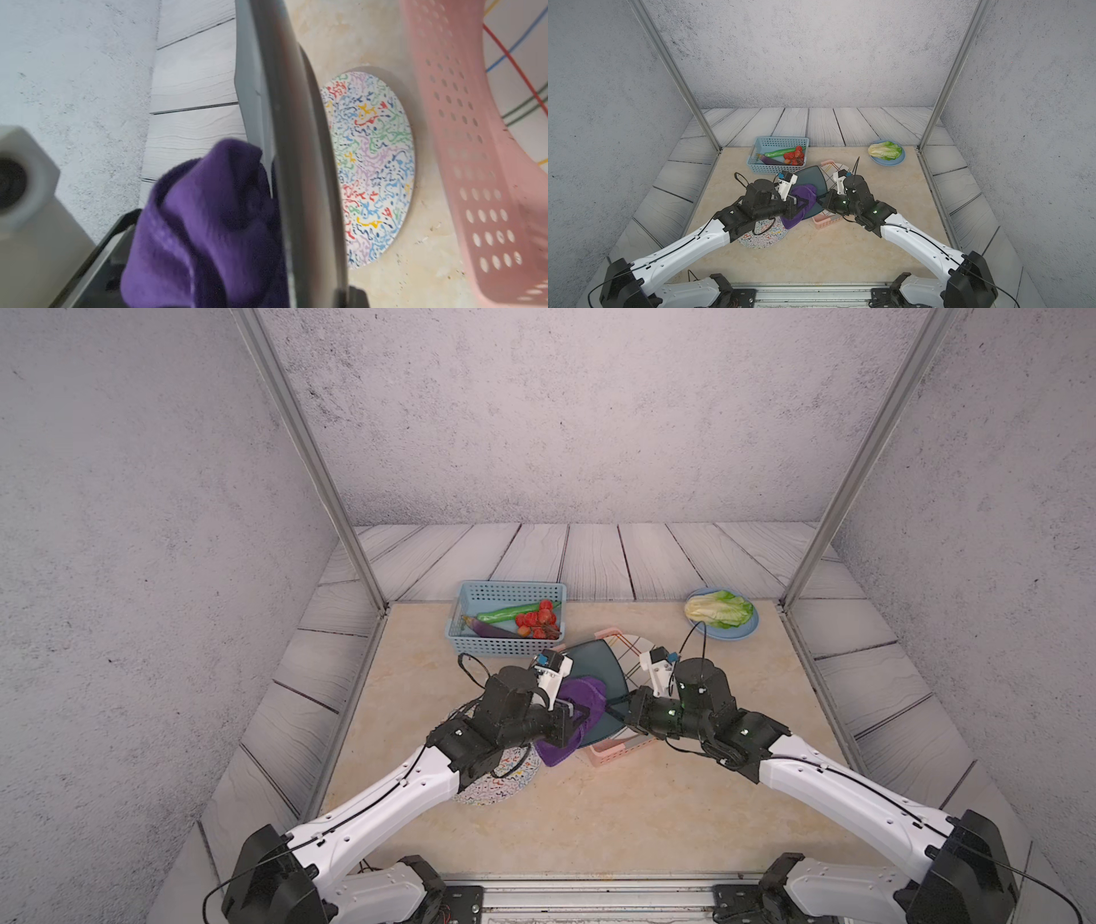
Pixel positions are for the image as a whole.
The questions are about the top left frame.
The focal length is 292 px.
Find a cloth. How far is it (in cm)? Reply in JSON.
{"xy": [204, 227], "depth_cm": 8.7}
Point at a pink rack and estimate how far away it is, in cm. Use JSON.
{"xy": [461, 127], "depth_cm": 23.3}
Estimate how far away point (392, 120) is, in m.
0.34
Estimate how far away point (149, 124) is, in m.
0.58
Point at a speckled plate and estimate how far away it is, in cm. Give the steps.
Pixel: (371, 164)
Edge pixels: (360, 71), (387, 247)
Apparent span = √((387 − 360)² + (247 − 71)²) = 178 px
True span ≈ 20.6 cm
Distance from the camera = focal length × true span ÷ apparent span = 292 × 20.6 ÷ 178 = 33.8 cm
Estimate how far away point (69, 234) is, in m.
0.14
